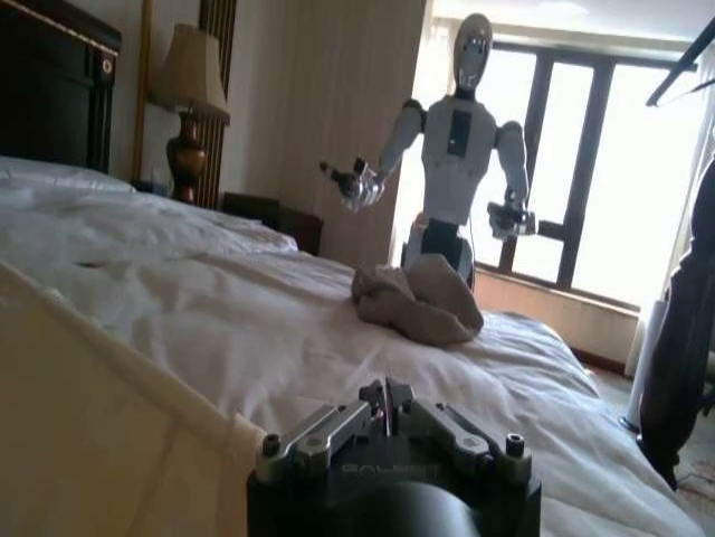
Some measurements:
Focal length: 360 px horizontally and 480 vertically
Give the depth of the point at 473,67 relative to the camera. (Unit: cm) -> About 144.0 cm.
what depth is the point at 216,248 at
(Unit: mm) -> About 1074 mm.
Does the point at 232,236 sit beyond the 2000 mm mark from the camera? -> No.
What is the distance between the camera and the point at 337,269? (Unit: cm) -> About 133.6 cm.
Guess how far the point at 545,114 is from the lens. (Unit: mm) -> About 3870 mm.
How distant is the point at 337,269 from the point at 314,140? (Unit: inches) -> About 88.5 in.
